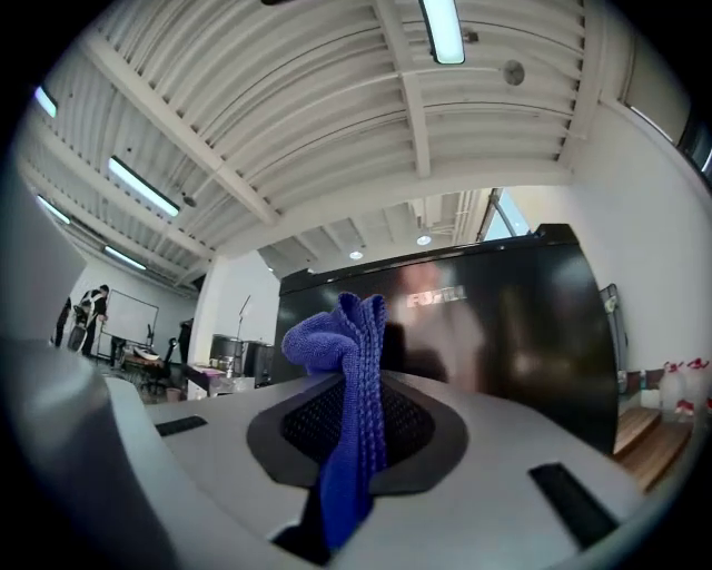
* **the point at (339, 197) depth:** 6 ft
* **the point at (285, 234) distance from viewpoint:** 7 ft
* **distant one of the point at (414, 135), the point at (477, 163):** The point at (477, 163)
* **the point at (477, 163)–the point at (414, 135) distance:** 3 ft
